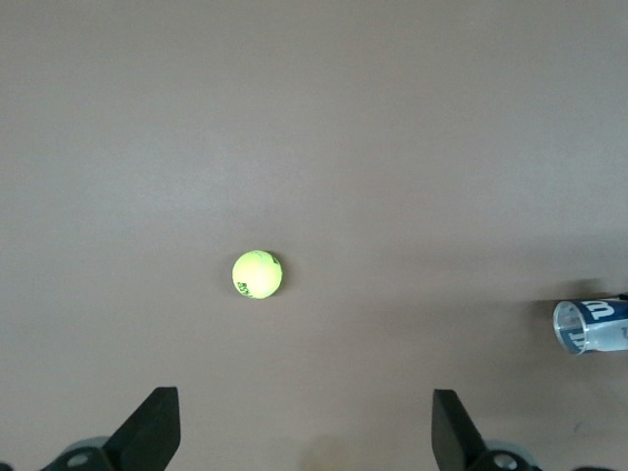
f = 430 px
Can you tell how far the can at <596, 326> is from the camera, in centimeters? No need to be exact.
50
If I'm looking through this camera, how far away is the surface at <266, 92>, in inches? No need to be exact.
25
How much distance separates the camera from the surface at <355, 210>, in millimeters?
633
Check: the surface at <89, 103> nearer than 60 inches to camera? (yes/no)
Yes.
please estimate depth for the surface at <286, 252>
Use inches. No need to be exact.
25
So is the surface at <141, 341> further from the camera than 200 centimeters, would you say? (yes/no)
No.
